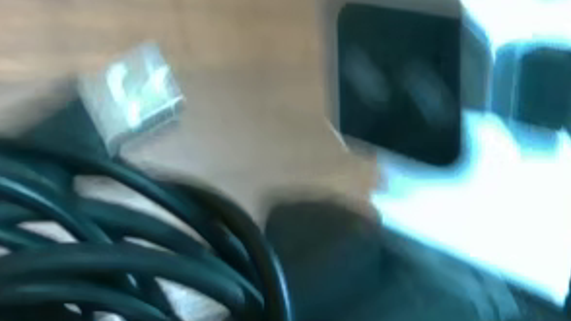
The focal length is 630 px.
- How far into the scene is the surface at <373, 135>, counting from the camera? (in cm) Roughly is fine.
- 15 cm
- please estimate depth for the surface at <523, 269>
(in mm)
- 153 mm
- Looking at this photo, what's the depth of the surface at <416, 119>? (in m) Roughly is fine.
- 0.15 m
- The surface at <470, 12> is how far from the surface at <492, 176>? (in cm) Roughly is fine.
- 4 cm
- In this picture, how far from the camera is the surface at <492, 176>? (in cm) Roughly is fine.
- 14 cm
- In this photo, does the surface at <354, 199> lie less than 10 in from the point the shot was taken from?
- no
